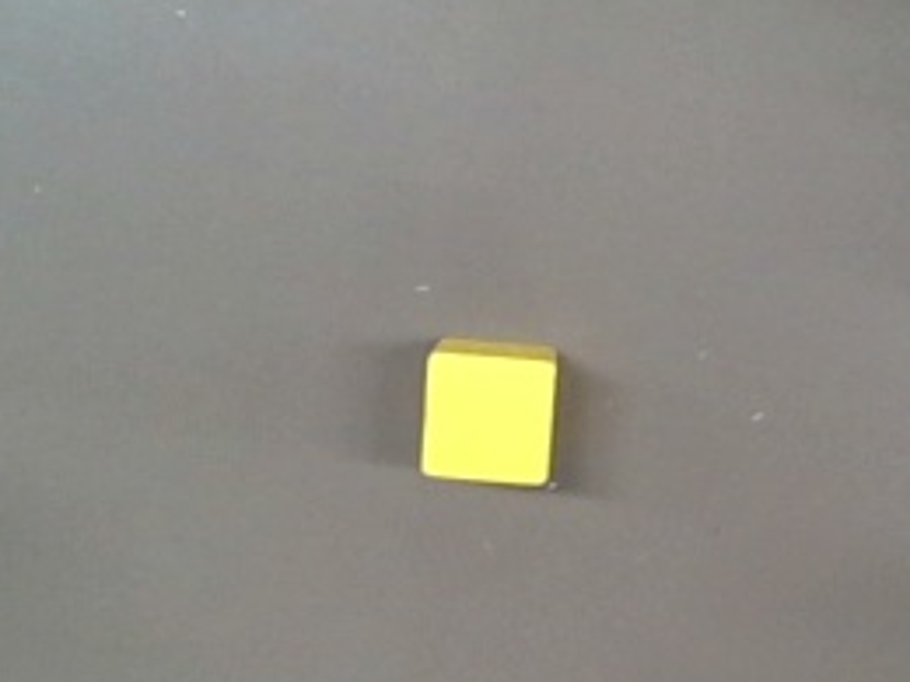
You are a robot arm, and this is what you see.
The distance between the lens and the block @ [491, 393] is 52cm.
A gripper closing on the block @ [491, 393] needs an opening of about 5cm.
